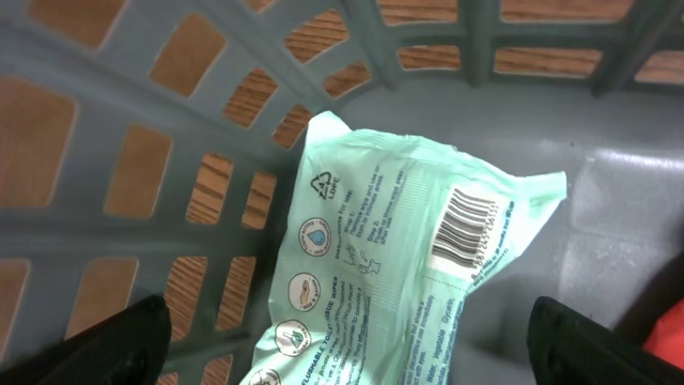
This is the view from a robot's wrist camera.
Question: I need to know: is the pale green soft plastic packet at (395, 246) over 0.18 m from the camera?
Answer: No.

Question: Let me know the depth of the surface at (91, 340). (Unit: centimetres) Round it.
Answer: 7

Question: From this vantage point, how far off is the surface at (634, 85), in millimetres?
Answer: 93

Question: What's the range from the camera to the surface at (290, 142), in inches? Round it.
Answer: 5

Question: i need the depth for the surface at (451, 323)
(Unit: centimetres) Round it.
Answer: 9

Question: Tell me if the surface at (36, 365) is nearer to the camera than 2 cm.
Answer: No.

